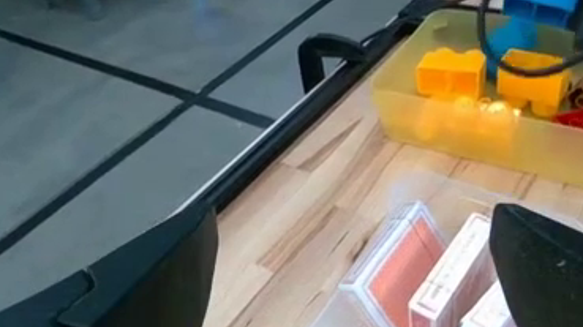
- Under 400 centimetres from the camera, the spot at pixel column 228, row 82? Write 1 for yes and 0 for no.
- 1
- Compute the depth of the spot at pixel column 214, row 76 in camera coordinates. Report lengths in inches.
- 99.1 inches
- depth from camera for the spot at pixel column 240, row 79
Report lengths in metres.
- 2.458 metres
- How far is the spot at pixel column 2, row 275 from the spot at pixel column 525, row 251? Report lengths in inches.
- 78.0 inches
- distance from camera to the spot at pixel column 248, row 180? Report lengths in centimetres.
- 54.1 centimetres
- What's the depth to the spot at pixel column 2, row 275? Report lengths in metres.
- 1.759 metres
